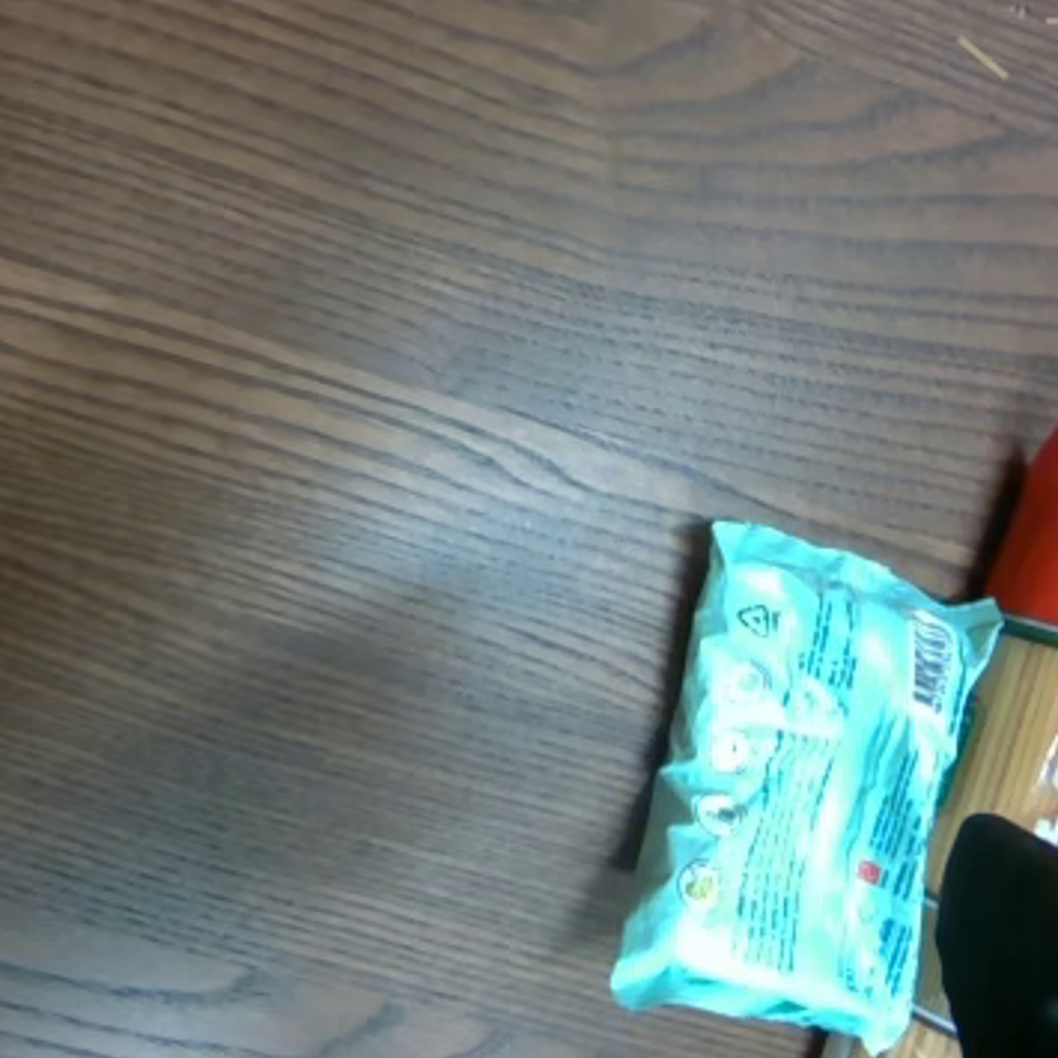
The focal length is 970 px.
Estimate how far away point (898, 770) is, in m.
0.25
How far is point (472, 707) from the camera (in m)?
0.27
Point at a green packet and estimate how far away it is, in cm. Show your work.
Pixel: (835, 663)
Opposite edges: (669, 761), (931, 820)
Size in the image = sqrt((931 - 669)^2 + (820 - 761)^2) = 269 px
Actual size ≈ 6.8 cm
Depth = focal length * actual size / size in the image = 970 * 6.8 / 269 = 24.5 cm
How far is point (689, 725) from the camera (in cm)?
25.6
